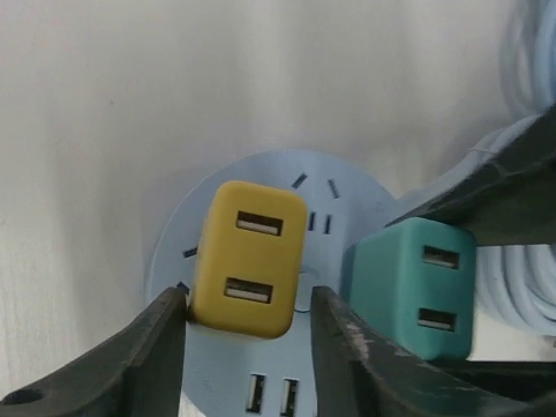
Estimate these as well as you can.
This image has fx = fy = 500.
> If this photo were mirrored left-to-right, would the teal plug located at 408,292 appear on the left or right of the yellow plug located at 253,233?
left
> Split the photo with one vertical cut so the teal plug located at 408,292 and the yellow plug located at 253,233 land in different parts: is the teal plug located at 408,292 in the right or left part?
right
